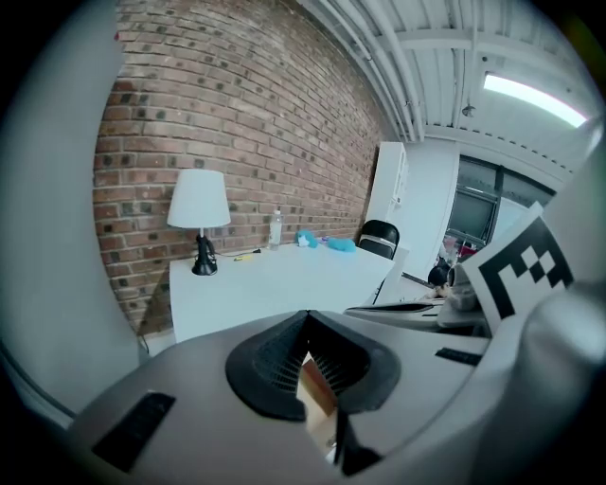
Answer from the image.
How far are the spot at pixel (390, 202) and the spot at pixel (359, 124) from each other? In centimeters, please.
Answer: 90.0 cm.
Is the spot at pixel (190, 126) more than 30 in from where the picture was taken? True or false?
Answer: False.
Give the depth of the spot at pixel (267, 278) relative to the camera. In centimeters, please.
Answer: 53.7 cm.
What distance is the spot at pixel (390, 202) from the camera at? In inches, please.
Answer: 58.2 in.
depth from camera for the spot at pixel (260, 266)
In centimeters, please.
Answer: 61.6 cm.
